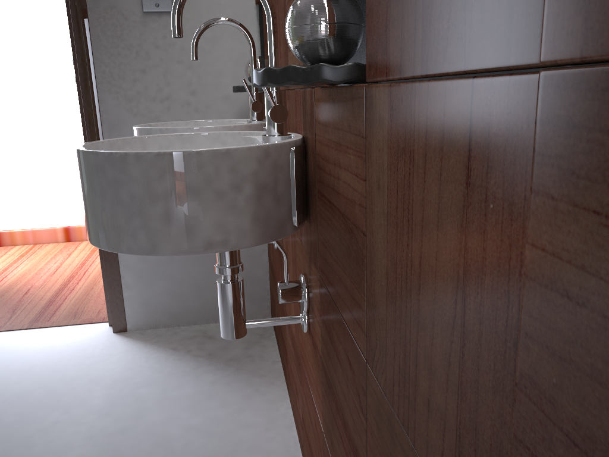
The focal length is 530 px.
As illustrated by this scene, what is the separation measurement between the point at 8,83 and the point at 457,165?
3.70 m

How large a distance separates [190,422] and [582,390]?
152 cm

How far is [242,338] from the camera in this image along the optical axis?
6.94ft

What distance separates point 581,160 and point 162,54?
1.97 metres

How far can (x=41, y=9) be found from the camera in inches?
129

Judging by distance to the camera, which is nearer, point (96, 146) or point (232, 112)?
point (96, 146)

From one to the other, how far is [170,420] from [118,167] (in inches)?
40.7

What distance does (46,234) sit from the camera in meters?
3.58

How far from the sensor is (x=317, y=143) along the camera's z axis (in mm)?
855

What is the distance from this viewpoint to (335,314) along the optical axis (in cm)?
80

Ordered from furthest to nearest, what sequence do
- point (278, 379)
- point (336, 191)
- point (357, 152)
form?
point (278, 379) > point (336, 191) > point (357, 152)

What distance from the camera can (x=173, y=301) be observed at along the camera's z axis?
221 cm

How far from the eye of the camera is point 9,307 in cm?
250

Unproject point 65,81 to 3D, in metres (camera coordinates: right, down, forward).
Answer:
(-1.54, -0.94, 3.39)

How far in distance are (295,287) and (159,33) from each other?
1319mm

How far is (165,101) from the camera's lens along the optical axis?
2.01m

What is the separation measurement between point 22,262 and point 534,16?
11.4 ft

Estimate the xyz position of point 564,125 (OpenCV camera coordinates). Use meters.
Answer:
(0.11, -0.04, 0.22)

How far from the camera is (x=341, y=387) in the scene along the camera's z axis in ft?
2.59

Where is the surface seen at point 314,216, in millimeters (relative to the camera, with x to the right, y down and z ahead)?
(17, -22, 933)

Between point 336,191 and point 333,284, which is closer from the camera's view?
point 336,191

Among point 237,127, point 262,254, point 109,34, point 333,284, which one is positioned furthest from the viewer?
point 262,254

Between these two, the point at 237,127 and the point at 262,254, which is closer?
the point at 237,127
